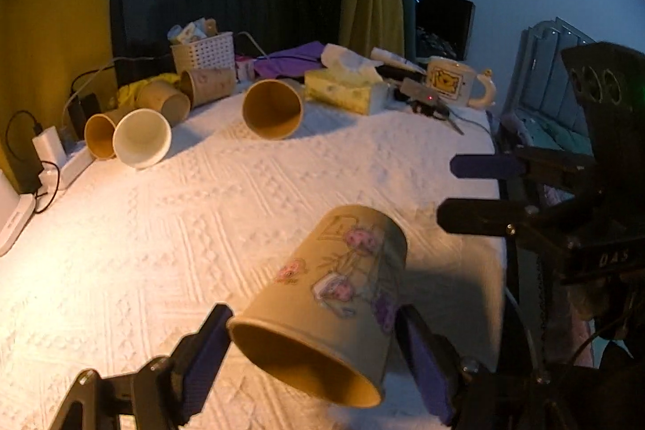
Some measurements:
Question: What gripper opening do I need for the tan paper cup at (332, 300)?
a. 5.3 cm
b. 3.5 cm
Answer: a

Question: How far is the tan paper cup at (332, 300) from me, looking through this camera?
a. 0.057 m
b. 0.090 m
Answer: b

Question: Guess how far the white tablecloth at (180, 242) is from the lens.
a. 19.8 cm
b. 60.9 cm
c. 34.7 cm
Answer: a

